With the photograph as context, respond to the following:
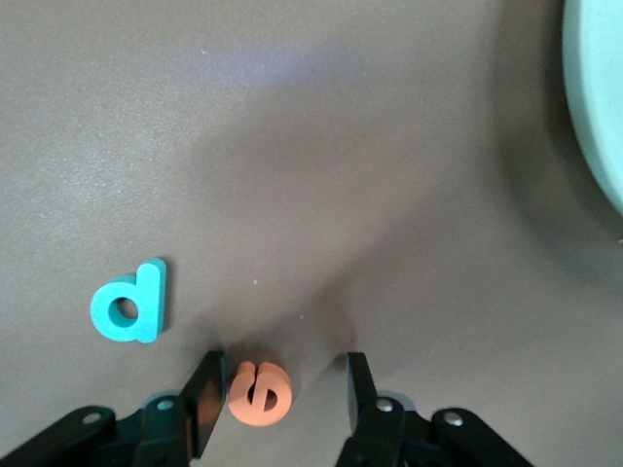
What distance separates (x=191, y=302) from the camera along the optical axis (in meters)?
0.146

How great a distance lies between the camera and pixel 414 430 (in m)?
0.109

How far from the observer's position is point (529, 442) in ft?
0.573

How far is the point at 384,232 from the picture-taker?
0.146m

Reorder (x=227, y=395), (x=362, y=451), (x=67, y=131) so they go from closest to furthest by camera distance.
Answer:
1. (x=362, y=451)
2. (x=67, y=131)
3. (x=227, y=395)

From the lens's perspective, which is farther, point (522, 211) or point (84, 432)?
point (522, 211)

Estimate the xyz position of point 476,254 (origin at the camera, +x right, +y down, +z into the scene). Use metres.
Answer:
(0.066, 0.008, 0.151)

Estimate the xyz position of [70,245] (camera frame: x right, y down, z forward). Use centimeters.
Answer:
(-9.0, 0.4, 13.8)

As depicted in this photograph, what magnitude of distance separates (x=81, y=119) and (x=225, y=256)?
68mm

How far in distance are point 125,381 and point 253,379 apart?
53 millimetres

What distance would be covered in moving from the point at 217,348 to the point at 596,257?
0.161 metres

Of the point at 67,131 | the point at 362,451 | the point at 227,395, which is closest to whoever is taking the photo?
the point at 362,451

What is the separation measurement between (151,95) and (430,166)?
10.3cm

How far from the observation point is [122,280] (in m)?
0.137

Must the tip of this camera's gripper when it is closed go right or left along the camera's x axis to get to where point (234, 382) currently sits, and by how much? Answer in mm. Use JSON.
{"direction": "left", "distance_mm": 21}

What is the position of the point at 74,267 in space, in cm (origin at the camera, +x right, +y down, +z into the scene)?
(-9.0, 1.2, 14.0)

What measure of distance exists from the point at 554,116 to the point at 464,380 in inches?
4.49

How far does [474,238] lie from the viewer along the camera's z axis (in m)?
0.150

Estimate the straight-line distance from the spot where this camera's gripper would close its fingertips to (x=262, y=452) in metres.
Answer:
0.038

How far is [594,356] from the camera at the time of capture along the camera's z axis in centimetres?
16.7

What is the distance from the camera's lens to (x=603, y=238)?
0.504ft

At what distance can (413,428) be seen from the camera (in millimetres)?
110

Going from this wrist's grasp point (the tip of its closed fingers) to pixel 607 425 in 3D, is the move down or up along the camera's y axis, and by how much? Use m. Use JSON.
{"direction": "down", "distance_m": 0.030}

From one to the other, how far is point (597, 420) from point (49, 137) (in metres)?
0.258

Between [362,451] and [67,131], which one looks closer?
[362,451]

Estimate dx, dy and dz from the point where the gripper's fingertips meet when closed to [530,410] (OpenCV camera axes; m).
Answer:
(0.110, 0.020, 0.007)

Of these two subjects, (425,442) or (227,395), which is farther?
(227,395)
